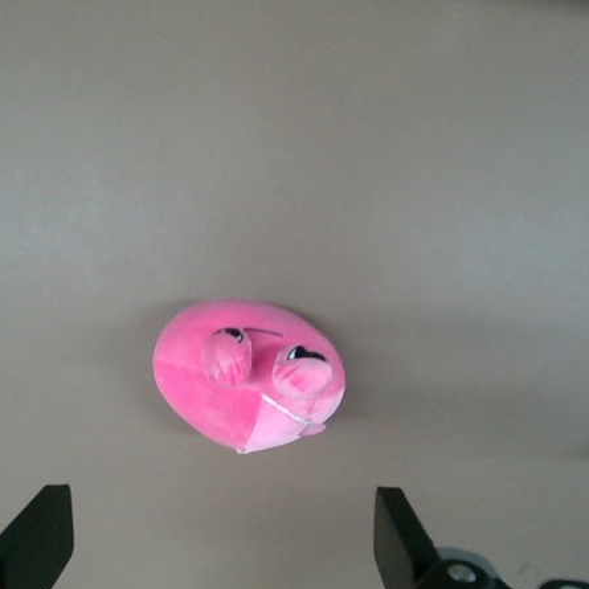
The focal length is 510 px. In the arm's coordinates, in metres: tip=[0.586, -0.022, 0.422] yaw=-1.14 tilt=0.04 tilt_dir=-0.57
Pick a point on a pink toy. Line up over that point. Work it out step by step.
Pink toy: pixel (245, 377)
Going straight down, the gripper lands at: (231, 380)
Error right in the image: about 0.011 m
Error up in the image: about 0.000 m
Image right, in the arm's axes = (cos(yaw), sin(yaw)) = (cos(-1.14), sin(-1.14)) = (0.418, -0.909)
Image up, in the arm's axes = (-sin(yaw), cos(yaw)) = (0.909, 0.418)
Move = error right * image right + error up * image up = 0.011 * (0.418, -0.909) + 0.000 * (0.909, 0.418) = (0.005, -0.010) m
Target = tip + move = (0.586, -0.022) + (0.005, -0.010) = (0.591, -0.032) m
Distance to move = sqrt(0.005^2 + (-0.010)^2) = 0.011 m
Already lined up (within 0.02 m)? 0.011 < 0.02, so yes
